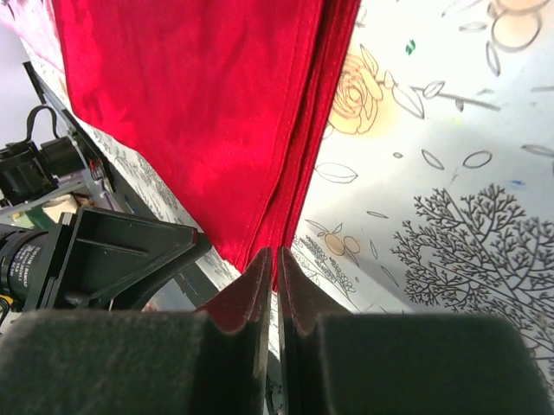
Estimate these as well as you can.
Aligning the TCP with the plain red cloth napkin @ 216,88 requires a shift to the left.
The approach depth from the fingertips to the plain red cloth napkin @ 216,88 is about 3 inches.
